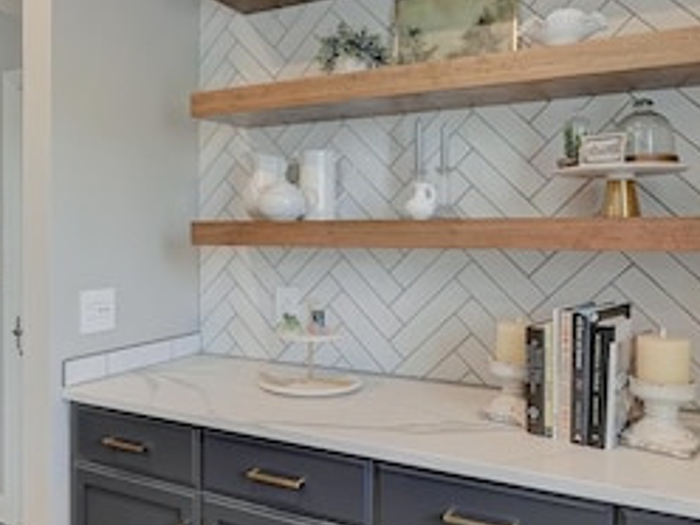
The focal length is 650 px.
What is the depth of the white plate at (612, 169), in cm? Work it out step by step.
Opposite edges: (554, 171), (687, 167)
Real size ≈ 31.9 cm
Size in the image = √((687 − 554)² + (171 − 167)²) = 133 px
Distance from the camera = focal length × real size ÷ size in the image = 650 × 31.9 ÷ 133 = 155.9 cm
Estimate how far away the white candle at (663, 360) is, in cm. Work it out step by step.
Opposite edges: (633, 361), (692, 361)
Real size ≈ 12.7 cm
Size in the image = 692 − 633 = 59 px
Distance from the camera = focal length × real size ÷ size in the image = 650 × 12.7 ÷ 59 = 139.9 cm
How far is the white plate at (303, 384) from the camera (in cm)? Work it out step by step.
Opposite edges: (258, 385), (362, 385)
Real size ≈ 30.7 cm
Size in the image = 362 − 258 = 104 px
Distance from the camera = focal length × real size ÷ size in the image = 650 × 30.7 ÷ 104 = 191.9 cm
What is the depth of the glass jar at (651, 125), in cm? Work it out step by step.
Opposite edges: (647, 96), (647, 162)
Real size ≈ 16.0 cm
Size in the image = 162 − 96 = 66 px
Distance from the camera = focal length × real size ÷ size in the image = 650 × 16.0 ÷ 66 = 157.6 cm
